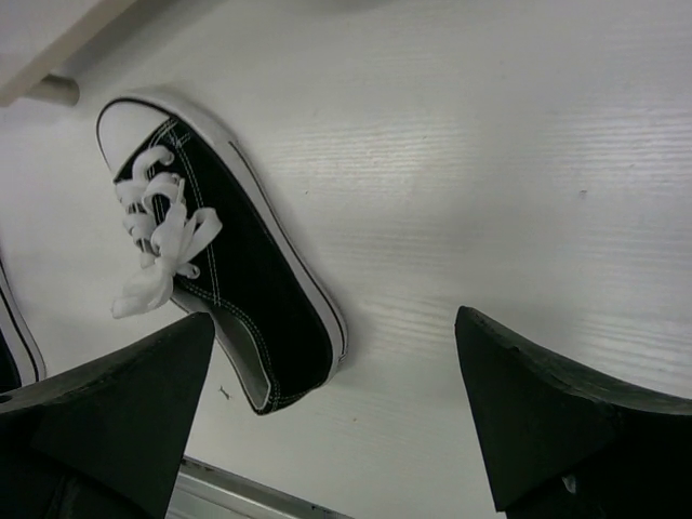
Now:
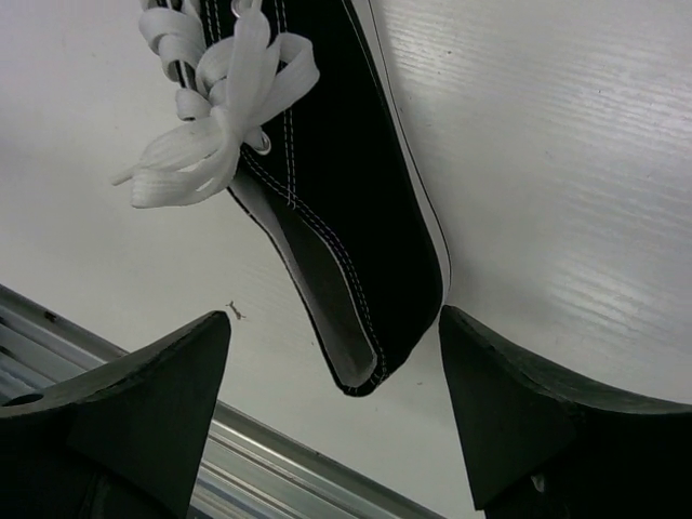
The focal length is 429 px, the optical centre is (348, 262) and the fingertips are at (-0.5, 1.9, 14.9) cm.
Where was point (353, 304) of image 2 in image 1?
[258, 356]
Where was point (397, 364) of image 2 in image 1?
[296, 398]
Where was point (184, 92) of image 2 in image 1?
[143, 254]
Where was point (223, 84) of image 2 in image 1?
[162, 245]
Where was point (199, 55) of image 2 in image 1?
[151, 232]
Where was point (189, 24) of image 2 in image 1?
[147, 218]
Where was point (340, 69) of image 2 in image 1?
[236, 215]
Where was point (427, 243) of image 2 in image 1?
[309, 307]
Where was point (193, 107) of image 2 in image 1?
[147, 260]
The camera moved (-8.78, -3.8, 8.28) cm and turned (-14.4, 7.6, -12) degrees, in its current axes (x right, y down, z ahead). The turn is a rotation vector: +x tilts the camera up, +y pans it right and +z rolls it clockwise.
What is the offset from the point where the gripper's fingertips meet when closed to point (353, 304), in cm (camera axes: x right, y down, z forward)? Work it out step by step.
Same point in image 1: (258, 356)
Lens distortion: small
With the camera's turn undone = (258, 356) rotated by (14.4, -7.6, 12) degrees = (192, 222)
Shift in x = 192 - 353 = -161 px
Pixels from centre = 192 - 348 = -156 px
Depth = (focal length × move right - pixels from centre × move ahead) / shift = (429 × (-8.78) - (-156) × 8.28) / (-161) = (-3766.62 - (-1291.68)) / (-161) = -2474.94 / (-161) = 15.4 cm
Right of the camera = (x - centre x) × depth / focal length = (353 - 348) × 15.4 / 429 = 0.2 cm
Down from the camera = (y - centre y) × depth / focal length = (304 - 262) × 15.4 / 429 = 1.5 cm
Offset = (right, down, depth) - fingertips = (0.2, 1.5, 15.4) - (-0.5, 1.9, 14.9) = (0.7, -0.4, 0.5) cm
If I closed now, would that point be between the fingertips? maybe
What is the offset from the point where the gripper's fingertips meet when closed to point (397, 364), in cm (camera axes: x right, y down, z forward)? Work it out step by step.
Same point in image 1: (296, 398)
Lens distortion: small
With the camera's turn undone = (296, 398) rotated by (14.4, -7.6, 12) degrees = (225, 269)
Shift in x = 225 - 397 = -172 px
Pixels from centre = 225 - 348 = -123 px
Depth = (focal length × move right - pixels from centre × move ahead) / shift = (429 × (-8.78) - (-123) × 8.28) / (-172) = (-3766.62 - (-1018.44)) / (-172) = -2748.18 / (-172) = 16.0 cm
Right of the camera = (x - centre x) × depth / focal length = (397 - 348) × 16.0 / 429 = 1.8 cm
Down from the camera = (y - centre y) × depth / focal length = (364 - 262) × 16.0 / 429 = 3.8 cm
Offset = (right, down, depth) - fingertips = (1.8, 3.8, 16.0) - (-0.5, 1.9, 14.9) = (2.3, 1.9, 1.1) cm
If I closed now, would that point be between the fingertips? no
